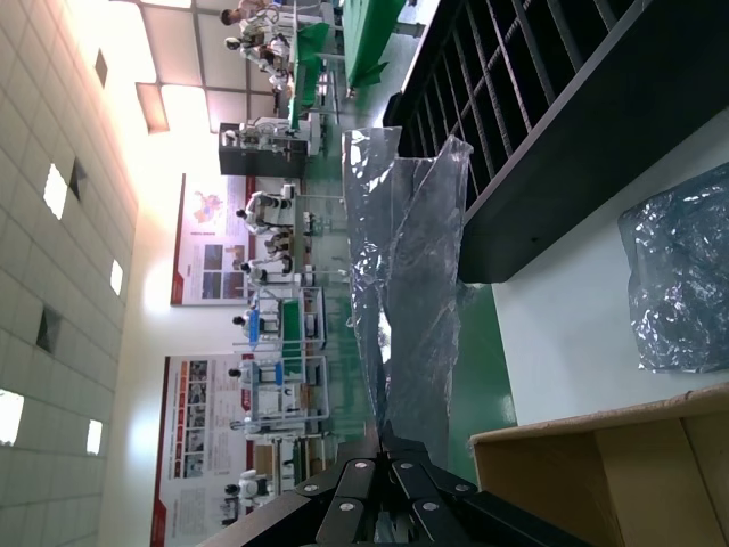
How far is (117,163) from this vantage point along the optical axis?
695.1cm

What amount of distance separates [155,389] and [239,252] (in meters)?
2.742

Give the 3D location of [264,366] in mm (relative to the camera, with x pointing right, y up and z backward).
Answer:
(-1489, -1464, -6893)

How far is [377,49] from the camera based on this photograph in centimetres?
181.6

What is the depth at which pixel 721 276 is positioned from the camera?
0.371 metres

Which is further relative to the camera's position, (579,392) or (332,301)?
(332,301)

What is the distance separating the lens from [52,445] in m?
5.024

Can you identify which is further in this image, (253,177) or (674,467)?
(253,177)

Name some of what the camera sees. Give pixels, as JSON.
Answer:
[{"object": "silver packaging bag", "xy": [404, 275]}]

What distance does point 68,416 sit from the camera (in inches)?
211.85

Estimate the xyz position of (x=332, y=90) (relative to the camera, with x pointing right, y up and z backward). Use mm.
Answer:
(-410, 2520, -6219)

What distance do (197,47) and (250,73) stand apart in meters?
0.974

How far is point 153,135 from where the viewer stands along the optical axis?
8.486 meters

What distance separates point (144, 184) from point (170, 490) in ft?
17.207

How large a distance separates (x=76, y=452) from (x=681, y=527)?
6784 millimetres

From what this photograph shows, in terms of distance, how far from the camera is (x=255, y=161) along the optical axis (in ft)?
26.657

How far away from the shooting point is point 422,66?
0.712 meters

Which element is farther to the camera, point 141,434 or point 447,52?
point 141,434
